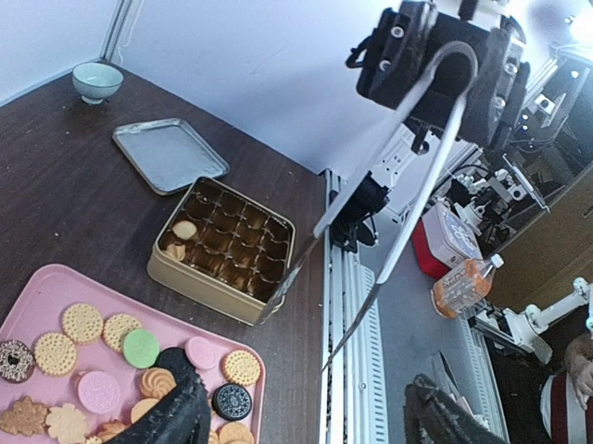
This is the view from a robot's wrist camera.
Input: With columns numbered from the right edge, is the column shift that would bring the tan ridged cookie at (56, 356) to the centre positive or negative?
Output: negative
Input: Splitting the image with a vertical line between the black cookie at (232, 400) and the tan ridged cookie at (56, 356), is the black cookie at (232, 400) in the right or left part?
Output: right
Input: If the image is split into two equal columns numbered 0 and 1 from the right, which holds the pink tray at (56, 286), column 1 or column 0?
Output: column 1
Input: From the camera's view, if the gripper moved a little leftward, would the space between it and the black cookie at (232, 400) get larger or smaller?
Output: smaller
